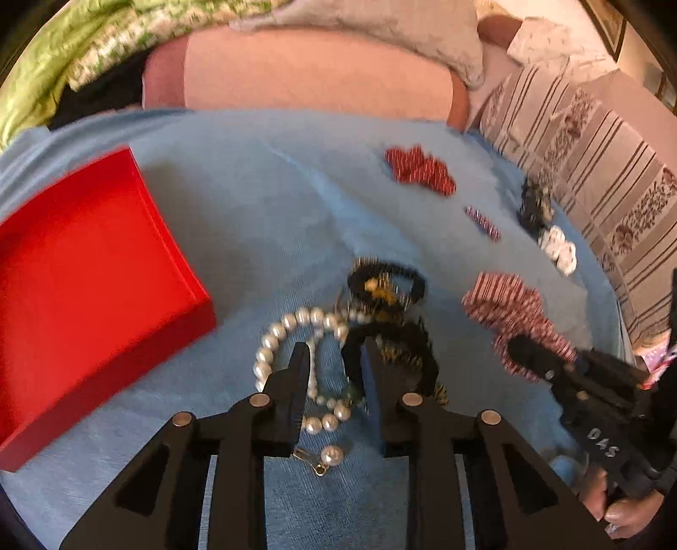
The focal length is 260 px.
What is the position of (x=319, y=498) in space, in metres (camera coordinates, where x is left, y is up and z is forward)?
(0.009, -0.111, 0.101)

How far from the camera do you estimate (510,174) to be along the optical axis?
0.473 m

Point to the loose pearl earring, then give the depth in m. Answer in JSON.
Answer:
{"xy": [330, 455], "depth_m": 0.113}

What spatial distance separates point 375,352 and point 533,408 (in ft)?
0.575

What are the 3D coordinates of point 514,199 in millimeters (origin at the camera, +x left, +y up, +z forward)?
(-340, 159, 395)

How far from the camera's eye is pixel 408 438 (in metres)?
0.063

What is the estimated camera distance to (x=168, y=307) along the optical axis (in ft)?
0.465

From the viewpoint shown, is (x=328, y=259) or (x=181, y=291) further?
(x=328, y=259)

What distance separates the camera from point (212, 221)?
0.644ft

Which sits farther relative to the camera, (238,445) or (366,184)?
(366,184)

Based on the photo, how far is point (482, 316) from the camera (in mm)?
145

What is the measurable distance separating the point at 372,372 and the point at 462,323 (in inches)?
5.24

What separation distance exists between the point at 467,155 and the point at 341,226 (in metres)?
0.421

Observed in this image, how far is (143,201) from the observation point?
0.185 meters

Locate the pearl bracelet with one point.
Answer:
(263,369)

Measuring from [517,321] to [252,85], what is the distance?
21.09 inches

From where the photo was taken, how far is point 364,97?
0.458 m

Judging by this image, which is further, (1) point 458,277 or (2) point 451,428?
(1) point 458,277

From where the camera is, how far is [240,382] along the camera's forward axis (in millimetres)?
132
